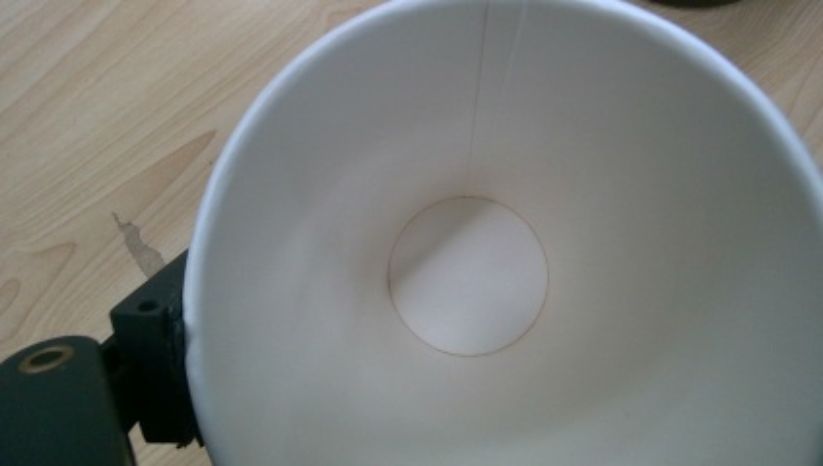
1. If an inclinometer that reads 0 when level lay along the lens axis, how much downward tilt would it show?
80 deg
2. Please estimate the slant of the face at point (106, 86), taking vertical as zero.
90 deg
